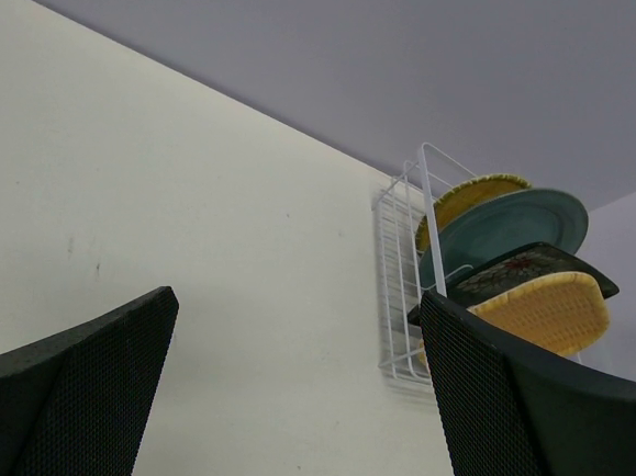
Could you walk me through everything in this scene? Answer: A white wire rack stands against a pale, mostly bare surface, holding a yellow-edged round piece, a teal plate, a dark patterned tray-like piece and a yellow piece with a woven look. A plain greyish-purple surface fills the upper part of the view. Two dark, textured gripper fingers reach in from the bottom corners.
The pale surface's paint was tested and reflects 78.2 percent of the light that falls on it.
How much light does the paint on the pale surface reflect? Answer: It reflects 78.2 percent of the light that falls on it.
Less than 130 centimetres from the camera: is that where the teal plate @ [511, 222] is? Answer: yes
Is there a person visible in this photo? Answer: No, nobody is visible.
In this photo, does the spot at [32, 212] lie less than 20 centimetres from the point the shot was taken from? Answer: no
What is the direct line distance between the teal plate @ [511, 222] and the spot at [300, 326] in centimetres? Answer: Measured in 3D, the distance from the teal plate @ [511, 222] to the spot at [300, 326] is 29.3 centimetres.
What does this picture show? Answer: It shows a white wire rack filled with colourful plates and tray-like pieces beside a plain pale surface, with two dark gripper fingers in front.
